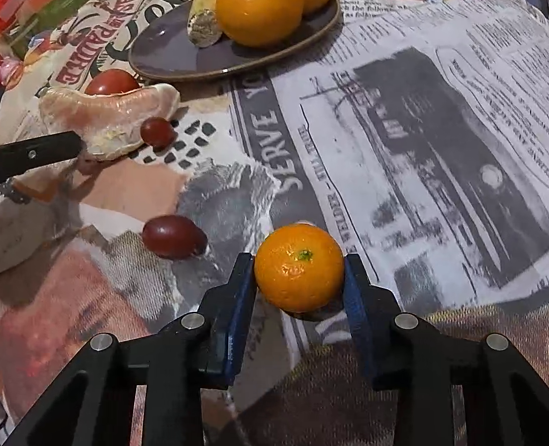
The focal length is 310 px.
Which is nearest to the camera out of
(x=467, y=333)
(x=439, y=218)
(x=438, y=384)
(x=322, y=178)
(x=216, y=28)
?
(x=438, y=384)

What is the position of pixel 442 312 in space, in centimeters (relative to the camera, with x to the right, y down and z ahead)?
(7.2, 4.1, 11.6)

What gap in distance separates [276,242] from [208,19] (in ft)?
0.696

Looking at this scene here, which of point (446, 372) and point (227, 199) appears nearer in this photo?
point (446, 372)

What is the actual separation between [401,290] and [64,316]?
169 millimetres

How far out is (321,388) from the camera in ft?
0.362

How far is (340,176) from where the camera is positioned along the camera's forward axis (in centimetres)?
15.5

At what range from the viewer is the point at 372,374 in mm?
66

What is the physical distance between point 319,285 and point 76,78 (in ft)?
1.244

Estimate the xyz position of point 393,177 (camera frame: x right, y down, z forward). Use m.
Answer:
(0.061, -0.023, 0.148)

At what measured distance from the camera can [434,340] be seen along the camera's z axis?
67 millimetres

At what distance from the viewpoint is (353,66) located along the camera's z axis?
7.48 inches

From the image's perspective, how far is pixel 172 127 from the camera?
191mm

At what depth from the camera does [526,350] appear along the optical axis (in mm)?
93

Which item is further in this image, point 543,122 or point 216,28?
point 216,28

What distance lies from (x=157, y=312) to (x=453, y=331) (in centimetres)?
13.2

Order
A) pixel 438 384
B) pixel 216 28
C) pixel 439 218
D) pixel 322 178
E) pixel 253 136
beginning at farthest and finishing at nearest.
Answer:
pixel 216 28 → pixel 253 136 → pixel 322 178 → pixel 439 218 → pixel 438 384

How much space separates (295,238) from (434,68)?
0.531 ft

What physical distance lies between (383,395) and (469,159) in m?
0.125

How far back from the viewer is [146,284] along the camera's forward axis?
0.456 feet

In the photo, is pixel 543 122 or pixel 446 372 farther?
pixel 543 122

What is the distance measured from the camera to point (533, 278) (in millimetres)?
105

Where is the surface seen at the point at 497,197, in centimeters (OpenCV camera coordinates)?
(11.2, -1.0, 12.6)
